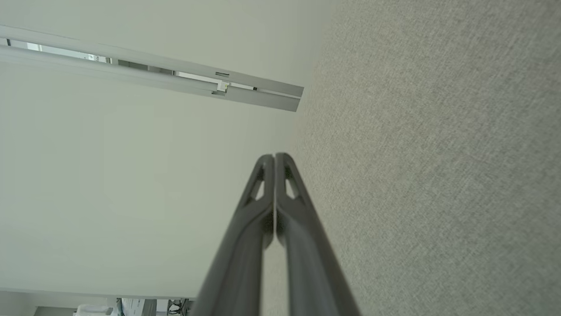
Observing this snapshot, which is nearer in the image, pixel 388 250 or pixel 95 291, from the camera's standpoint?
pixel 388 250

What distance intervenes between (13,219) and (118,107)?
0.609 metres

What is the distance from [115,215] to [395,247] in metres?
0.997

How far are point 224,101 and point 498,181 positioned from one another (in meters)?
0.698

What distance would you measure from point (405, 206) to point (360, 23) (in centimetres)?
19.2

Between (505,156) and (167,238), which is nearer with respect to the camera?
(505,156)

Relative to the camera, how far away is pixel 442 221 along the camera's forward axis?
175mm

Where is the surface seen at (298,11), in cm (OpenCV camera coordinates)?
(4.2, -34.6, 66.1)

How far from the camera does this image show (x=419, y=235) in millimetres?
190

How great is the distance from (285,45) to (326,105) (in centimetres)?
42.7

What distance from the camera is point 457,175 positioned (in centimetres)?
16.8

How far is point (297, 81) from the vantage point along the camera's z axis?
76.8 cm

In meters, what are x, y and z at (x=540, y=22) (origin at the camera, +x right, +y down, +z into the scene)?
(0.121, -0.063, 0.132)

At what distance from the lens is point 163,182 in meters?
0.906

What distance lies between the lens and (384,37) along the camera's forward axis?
0.804 ft

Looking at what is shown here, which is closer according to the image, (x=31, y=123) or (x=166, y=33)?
(x=166, y=33)

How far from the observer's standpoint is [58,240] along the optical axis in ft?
3.256

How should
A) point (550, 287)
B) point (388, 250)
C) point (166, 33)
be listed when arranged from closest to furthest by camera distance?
point (550, 287) → point (388, 250) → point (166, 33)

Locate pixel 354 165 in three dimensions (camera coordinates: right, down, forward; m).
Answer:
(0.066, 0.006, 0.262)

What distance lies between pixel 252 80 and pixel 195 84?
0.489 ft

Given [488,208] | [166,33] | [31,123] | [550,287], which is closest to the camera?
[550,287]

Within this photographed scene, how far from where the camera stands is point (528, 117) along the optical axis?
13.5 centimetres

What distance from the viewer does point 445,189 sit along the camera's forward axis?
0.174 meters
